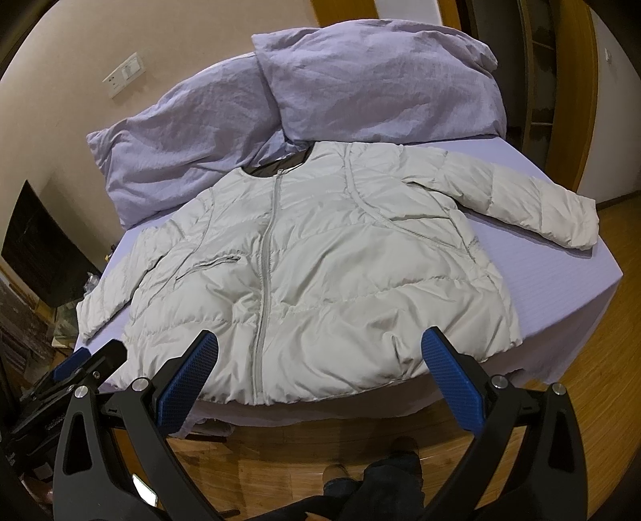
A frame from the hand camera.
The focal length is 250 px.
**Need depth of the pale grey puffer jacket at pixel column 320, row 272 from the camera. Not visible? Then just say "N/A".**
288 mm

